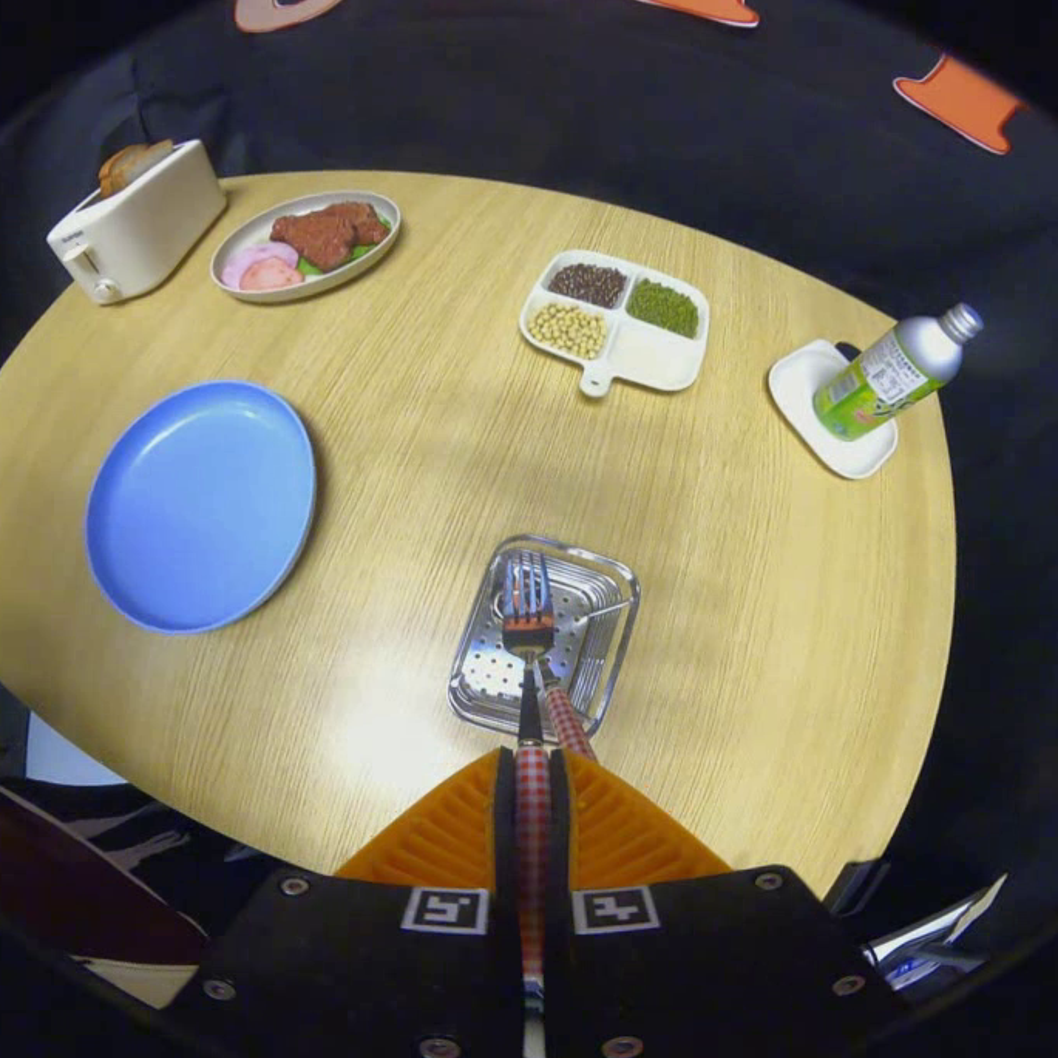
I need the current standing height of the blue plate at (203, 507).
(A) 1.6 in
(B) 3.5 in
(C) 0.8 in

(C) 0.8 in

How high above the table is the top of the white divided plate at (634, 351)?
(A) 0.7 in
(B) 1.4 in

(A) 0.7 in

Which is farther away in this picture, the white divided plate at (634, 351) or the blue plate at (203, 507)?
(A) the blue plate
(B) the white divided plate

(B) the white divided plate

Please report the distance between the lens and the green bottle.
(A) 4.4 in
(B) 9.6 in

(B) 9.6 in

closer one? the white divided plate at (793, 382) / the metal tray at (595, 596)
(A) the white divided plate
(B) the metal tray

(B) the metal tray

